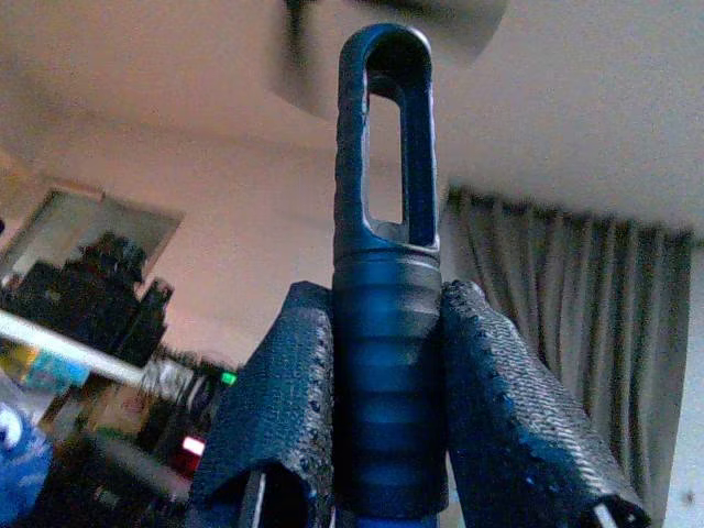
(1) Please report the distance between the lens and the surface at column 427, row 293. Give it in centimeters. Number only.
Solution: 8.5
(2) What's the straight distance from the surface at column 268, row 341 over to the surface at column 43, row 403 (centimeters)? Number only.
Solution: 110.3
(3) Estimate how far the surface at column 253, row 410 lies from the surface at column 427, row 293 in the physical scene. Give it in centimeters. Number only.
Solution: 4.0
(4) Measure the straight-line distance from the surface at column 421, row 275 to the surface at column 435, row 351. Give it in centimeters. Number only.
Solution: 1.4
